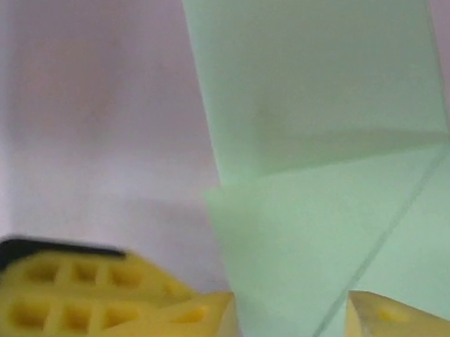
(1) In image space from the wrist cam, does the gripper go up or down toward the paper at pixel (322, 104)?
[1] up
[2] down
Solution: [1] up
(2) lateral delta fingertips to the paper
Round it.
Solution: 1 cm to the right
(3) How much does the wrist need to advance for the fingertips to be even with the paper?
[1] 14 cm
[2] 5 cm
[3] 22 cm
[4] 8 cm
Solution: [4] 8 cm
